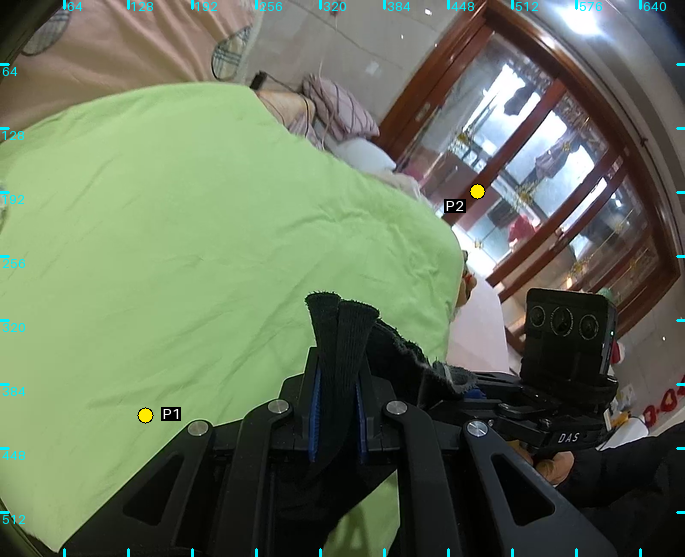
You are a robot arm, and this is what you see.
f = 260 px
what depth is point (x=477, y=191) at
170.4 cm
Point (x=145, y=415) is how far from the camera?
14.9 cm
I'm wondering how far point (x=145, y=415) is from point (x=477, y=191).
213.8 cm
